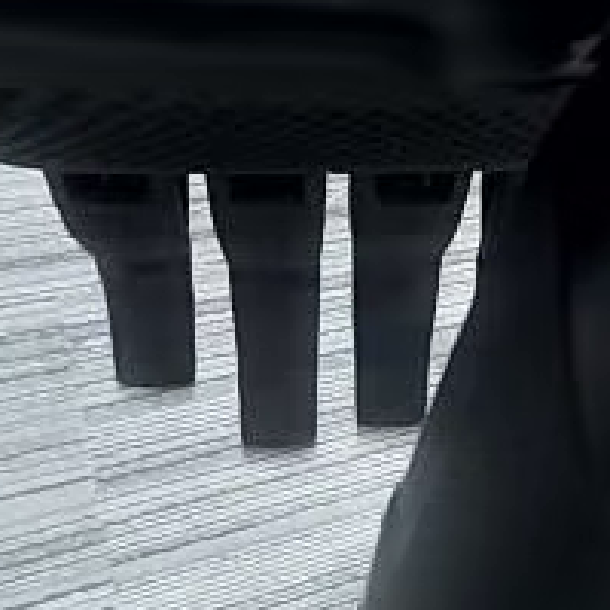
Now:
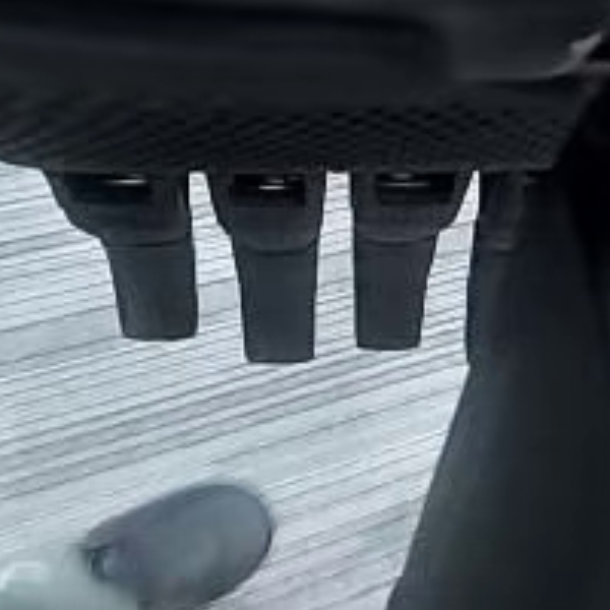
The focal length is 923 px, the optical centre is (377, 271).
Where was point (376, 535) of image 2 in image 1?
out of view
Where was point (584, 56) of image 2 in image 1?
on the gripper
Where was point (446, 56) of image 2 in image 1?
on the gripper
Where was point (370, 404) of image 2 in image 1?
out of view
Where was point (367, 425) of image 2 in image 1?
out of view
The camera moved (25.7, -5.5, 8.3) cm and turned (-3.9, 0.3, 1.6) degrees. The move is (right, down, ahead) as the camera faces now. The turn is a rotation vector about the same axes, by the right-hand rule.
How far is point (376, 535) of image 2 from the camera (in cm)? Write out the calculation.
In image 1: out of view, so can't triangulate
Estimated depth ≈ 59.4 cm
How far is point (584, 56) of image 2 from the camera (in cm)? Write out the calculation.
In image 1: it moves with the camera, so can't triangulate
Estimated depth ≈ 6.8 cm
